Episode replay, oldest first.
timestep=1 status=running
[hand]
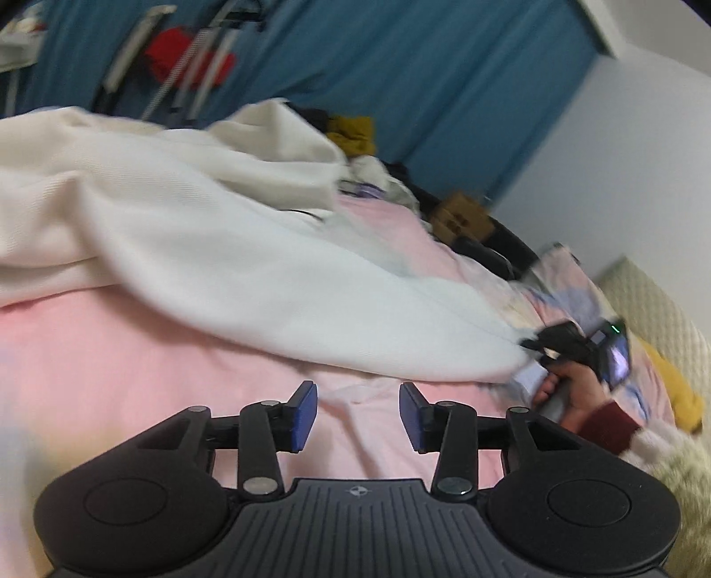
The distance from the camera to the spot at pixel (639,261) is 1.19 m.
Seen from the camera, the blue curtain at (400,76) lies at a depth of 1.37 m.
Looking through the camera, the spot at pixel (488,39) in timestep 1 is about 1.29 m away.
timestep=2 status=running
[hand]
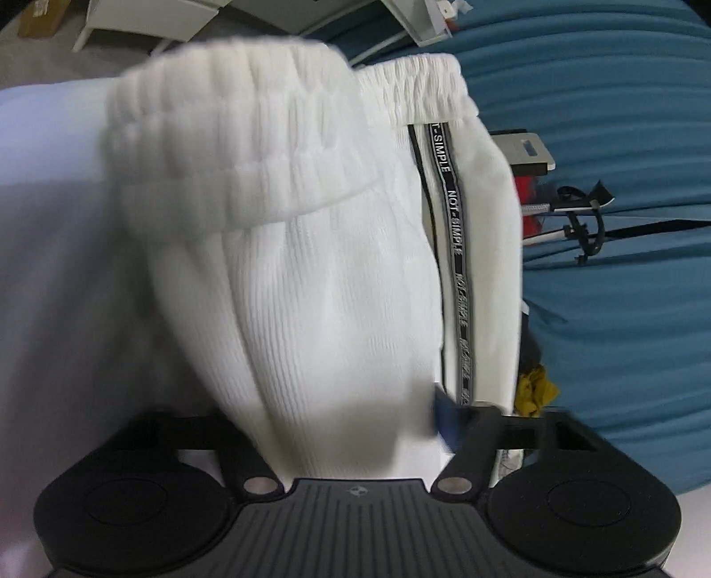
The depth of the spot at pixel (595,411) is 1.41 m.
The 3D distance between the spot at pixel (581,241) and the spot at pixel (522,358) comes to 0.54 m.
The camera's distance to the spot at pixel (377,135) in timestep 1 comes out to 1.55 m.
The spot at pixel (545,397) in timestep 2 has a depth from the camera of 1.26 m.
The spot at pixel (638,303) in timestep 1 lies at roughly 1.05 m from the camera.
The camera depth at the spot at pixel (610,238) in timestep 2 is 1.20 m.
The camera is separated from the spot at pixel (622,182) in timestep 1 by 1.30 m.
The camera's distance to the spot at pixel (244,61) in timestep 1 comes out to 1.13 m.
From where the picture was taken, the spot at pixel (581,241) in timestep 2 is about 1.02 m away.
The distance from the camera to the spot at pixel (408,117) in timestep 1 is 1.52 m.
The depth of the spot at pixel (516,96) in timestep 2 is 1.19 m.
